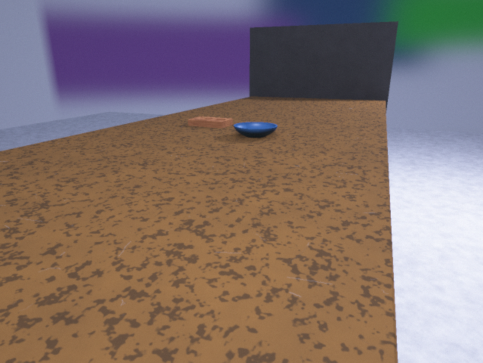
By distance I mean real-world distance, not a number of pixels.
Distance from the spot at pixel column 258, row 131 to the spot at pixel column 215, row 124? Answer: 18.7 cm
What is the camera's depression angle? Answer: 18°
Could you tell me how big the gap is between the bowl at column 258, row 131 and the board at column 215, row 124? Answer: 8.2 cm
